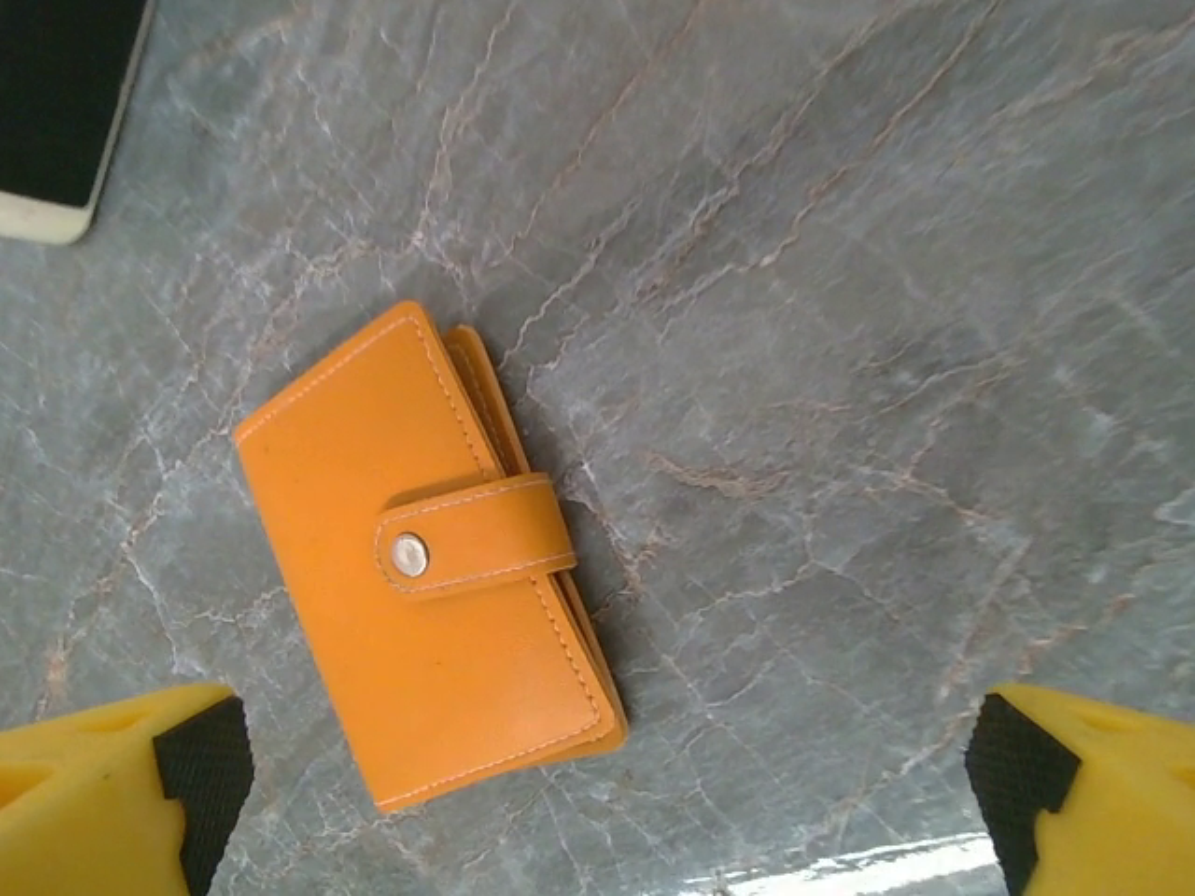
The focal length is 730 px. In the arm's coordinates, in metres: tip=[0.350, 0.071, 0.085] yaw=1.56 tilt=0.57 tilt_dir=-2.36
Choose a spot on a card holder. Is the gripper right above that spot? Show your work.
Card holder: pixel (417, 532)
Spot straight below the gripper: (741, 586)
Gap right in the image ≈ -0.066 m
Gap up in the image ≈ 0.010 m
Image right, in the arm's axes = (cos(yaw), sin(yaw)) = (cos(1.56), sin(1.56)) = (0.011, 1.000)
Image up, in the arm's axes = (-sin(yaw), cos(yaw)) = (-1.000, 0.011)
Move = gap right × image right + gap up × image up = -0.066 × (0.011, 1.000) + 0.010 × (-1.000, 0.011) = (-0.011, -0.066) m
Target = tip + move = (0.350, 0.071) + (-0.011, -0.066) = (0.339, 0.005) m
Length of the move = √((-0.011)² + (-0.066)²) = 0.067 m
Lined up (within 0.02 m)? 0.067 ≥ 0.02, so no
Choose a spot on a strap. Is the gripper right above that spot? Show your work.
Strap: pixel (482, 536)
Spot straight below the gripper: (741, 586)
Gap right in the image ≈ -0.050 m
Gap up in the image ≈ 0.010 m
Image right, in the arm's axes = (cos(yaw), sin(yaw)) = (cos(1.56), sin(1.56)) = (0.011, 1.000)
Image up, in the arm's axes = (-sin(yaw), cos(yaw)) = (-1.000, 0.011)
Move = gap right × image right + gap up × image up = -0.050 × (0.011, 1.000) + 0.010 × (-1.000, 0.011) = (-0.011, -0.050) m
Target = tip + move = (0.350, 0.071) + (-0.011, -0.050) = (0.339, 0.021) m
Length of the move = √((-0.011)² + (-0.050)²) = 0.051 m
Lined up (within 0.02 m)? 0.051 ≥ 0.02, so no
